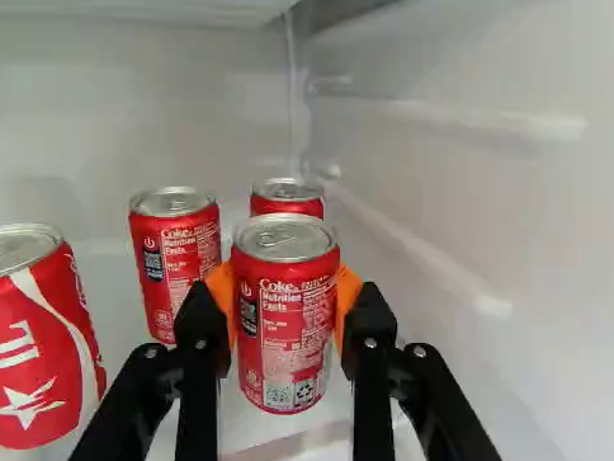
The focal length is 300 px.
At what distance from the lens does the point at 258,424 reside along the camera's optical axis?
0.17m

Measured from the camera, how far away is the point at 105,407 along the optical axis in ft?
0.32

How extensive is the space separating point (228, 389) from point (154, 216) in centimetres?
11.7

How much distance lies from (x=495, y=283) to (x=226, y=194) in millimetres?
286

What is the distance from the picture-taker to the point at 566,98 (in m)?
0.12

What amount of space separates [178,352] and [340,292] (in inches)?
3.08

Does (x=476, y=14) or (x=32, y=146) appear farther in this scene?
(x=32, y=146)

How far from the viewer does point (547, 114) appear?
0.416 ft

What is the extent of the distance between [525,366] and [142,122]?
1.172 feet

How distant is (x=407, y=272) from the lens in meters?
0.22

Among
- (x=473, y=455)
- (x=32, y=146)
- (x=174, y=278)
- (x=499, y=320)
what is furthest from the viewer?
(x=32, y=146)

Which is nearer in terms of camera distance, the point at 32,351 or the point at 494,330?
the point at 32,351

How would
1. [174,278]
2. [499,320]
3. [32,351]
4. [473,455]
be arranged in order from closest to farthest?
[473,455], [32,351], [499,320], [174,278]

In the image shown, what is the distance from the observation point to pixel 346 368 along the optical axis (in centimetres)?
13.8

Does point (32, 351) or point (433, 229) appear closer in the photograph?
point (32, 351)

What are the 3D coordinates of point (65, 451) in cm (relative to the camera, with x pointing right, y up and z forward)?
(-12.4, -11.4, 14.9)

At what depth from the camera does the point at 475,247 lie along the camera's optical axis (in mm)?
167

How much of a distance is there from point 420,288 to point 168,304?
169 mm

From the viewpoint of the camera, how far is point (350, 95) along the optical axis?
0.26m

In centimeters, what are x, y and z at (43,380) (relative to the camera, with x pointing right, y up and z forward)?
(-12.3, -7.0, 13.5)

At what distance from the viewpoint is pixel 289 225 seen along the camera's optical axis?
6.39 inches

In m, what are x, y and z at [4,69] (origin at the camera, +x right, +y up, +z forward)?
(-0.270, 0.144, 0.243)

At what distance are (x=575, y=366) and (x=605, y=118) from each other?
0.323 feet
